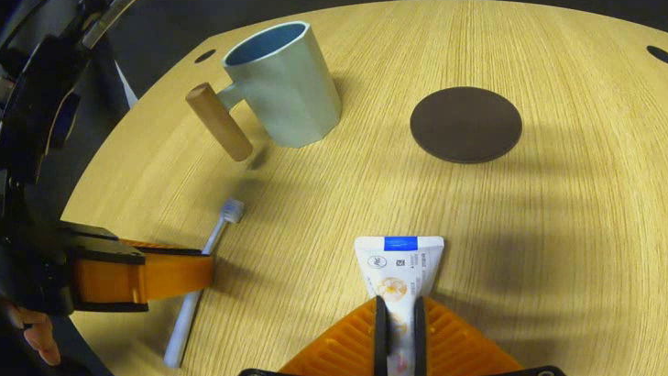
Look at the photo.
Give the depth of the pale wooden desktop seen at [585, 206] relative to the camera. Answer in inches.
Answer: 6.6in.
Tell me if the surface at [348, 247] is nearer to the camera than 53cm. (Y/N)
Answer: Y.
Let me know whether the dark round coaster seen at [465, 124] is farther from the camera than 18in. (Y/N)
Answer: N.
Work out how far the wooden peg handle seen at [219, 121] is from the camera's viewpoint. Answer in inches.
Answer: 9.3in.
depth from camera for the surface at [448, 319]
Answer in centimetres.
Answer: 10.7cm.
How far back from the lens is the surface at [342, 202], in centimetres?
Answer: 24.8cm.
